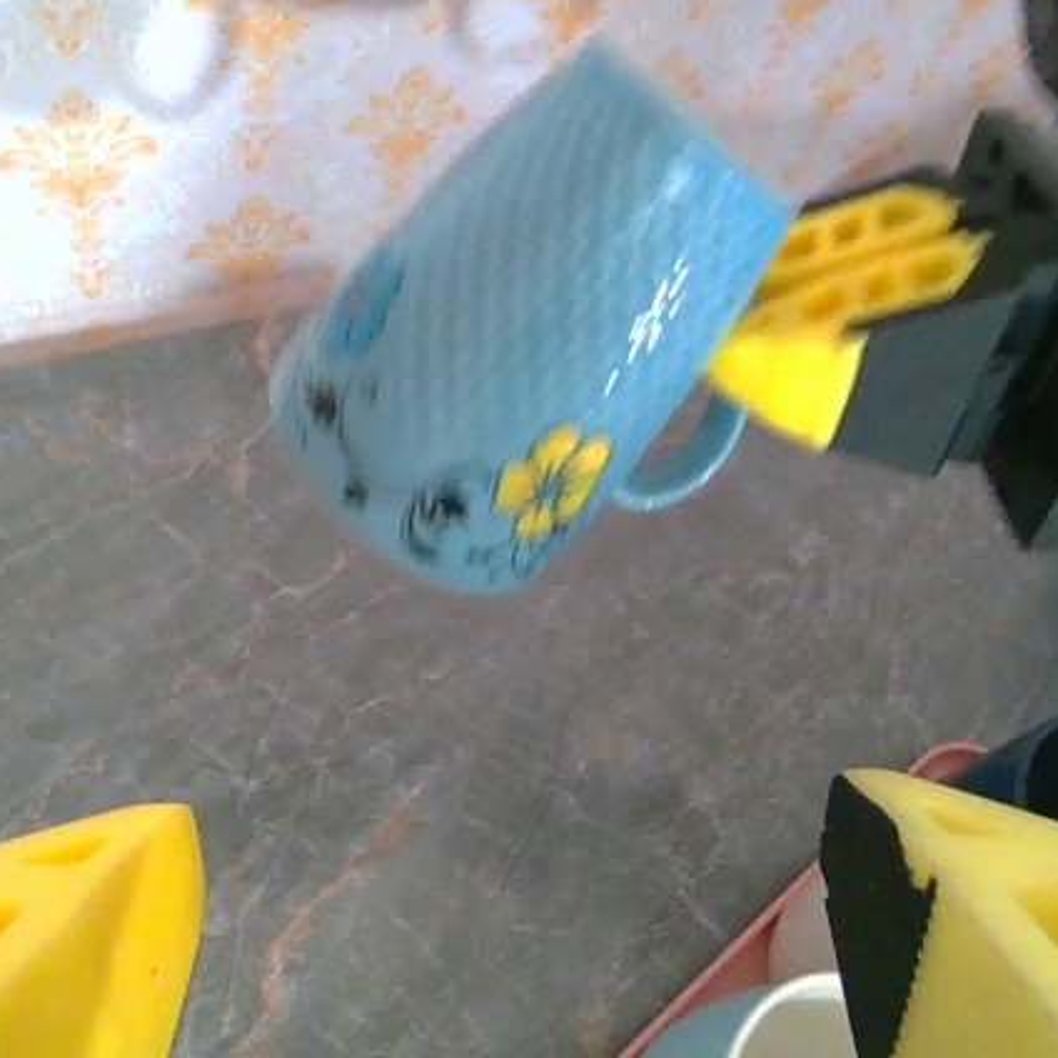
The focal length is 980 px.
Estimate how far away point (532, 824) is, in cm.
37.9
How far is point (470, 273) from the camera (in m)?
0.193
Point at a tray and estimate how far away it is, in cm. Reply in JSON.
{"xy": [739, 969], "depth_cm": 36.6}
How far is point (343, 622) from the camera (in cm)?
40.4
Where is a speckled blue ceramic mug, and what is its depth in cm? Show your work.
Pixel: (477, 395)
Endpoints: (371, 543), (729, 161)
Span in the image = √((729 − 371)² + (543 − 161)²) = 524 px
Physical span ≈ 10.6 cm
Depth = focal length × physical span / span in the image = 980 × 10.6 / 524 = 19.8 cm
